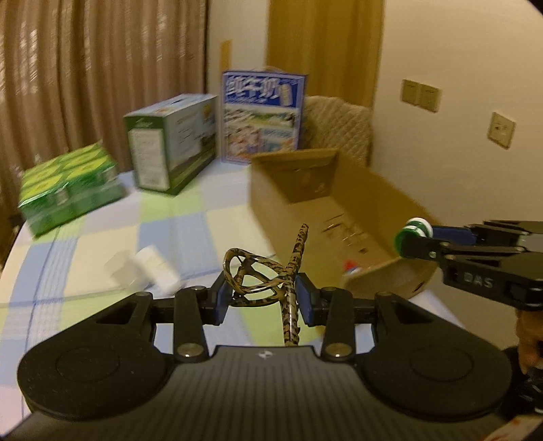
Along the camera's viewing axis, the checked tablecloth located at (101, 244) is 43.0 cm out.
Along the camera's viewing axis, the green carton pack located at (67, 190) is 43.8 cm out.
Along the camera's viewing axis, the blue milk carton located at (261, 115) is 65.5 cm out.
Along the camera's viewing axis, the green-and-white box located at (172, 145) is 53.2 cm out.
